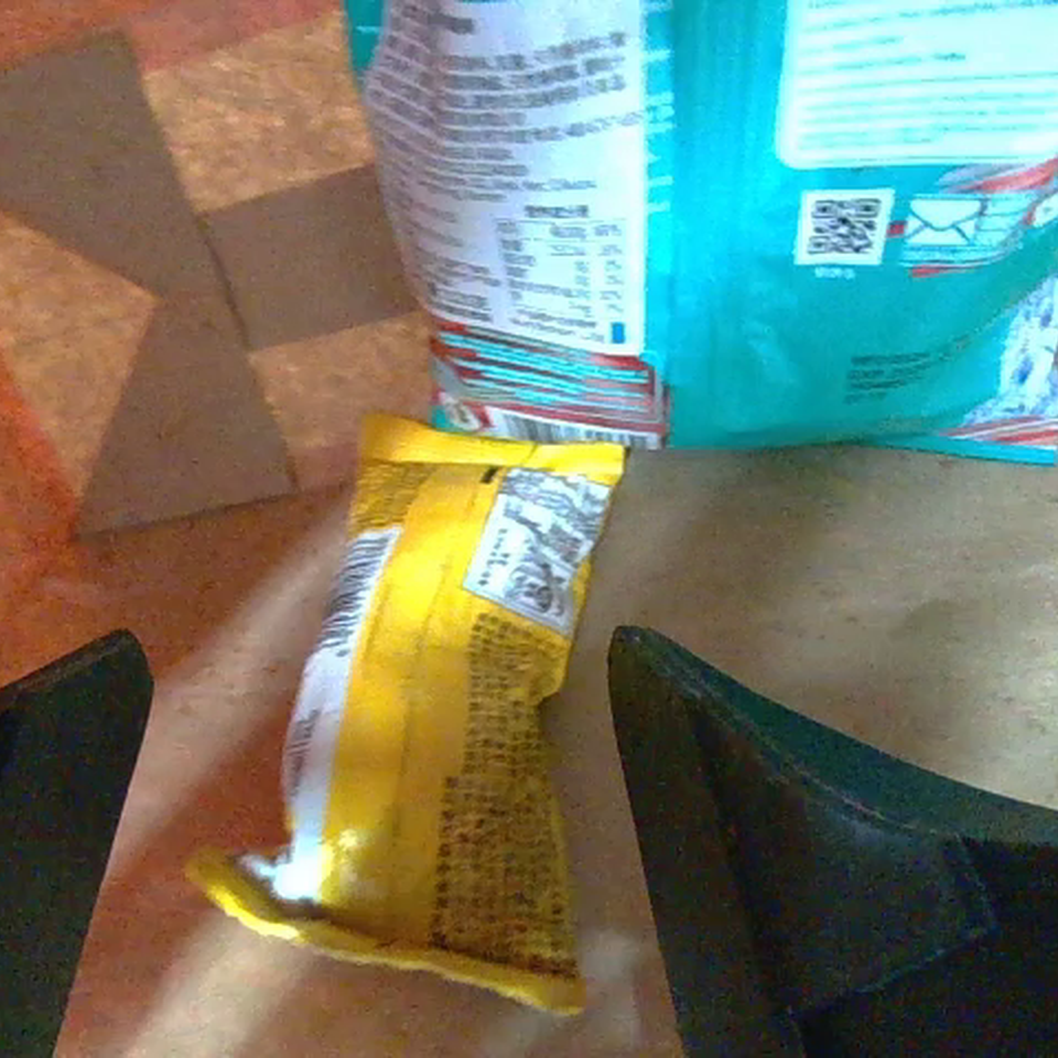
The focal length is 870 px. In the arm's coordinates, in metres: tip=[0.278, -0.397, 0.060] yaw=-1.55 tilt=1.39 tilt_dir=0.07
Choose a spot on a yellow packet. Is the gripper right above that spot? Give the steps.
Yellow packet: pixel (444, 728)
Spot straight below the gripper: (394, 667)
Offset right in the picture ≈ 0.008 m
Offset up in the picture ≈ -0.011 m
Picture right, in the arm's axes = (cos(yaw), sin(yaw)) = (cos(-1.55), sin(-1.55)) = (0.021, -1.000)
Picture up, in the arm's axes = (-sin(yaw), cos(yaw)) = (1.000, 0.021)
Move = offset right · picture right + offset up · picture up = 0.008 · (0.021, -1.000) + (-0.011) · (1.000, 0.021) = (-0.011, -0.008) m
Target = tip + move = (0.278, -0.397) + (-0.011, -0.008) = (0.267, -0.405) m
Distance to move = √((-0.011)² + (-0.008)²) = 0.014 m
Lined up (within 0.02 m)? 0.014 < 0.02, so yes
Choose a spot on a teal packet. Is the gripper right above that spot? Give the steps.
Teal packet: pixel (741, 199)
Spot straight below the gripper: (394, 667)
Offset right in the picture ≈ 0.070 m
Offset up in the picture ≈ 0.054 m
Picture right, in the arm's axes = (cos(yaw), sin(yaw)) = (cos(-1.55), sin(-1.55)) = (0.021, -1.000)
Picture up, in the arm's axes = (-sin(yaw), cos(yaw)) = (1.000, 0.021)
Move = offset right · picture right + offset up · picture up = 0.070 · (0.021, -1.000) + 0.054 · (1.000, 0.021) = (0.055, -0.069) m
Target = tip + move = (0.278, -0.397) + (0.055, -0.069) = (0.333, -0.466) m
Distance to move = √(0.055² + (-0.069)²) = 0.088 m
Lined up (within 0.02 m)? 0.088 ≥ 0.02, so no
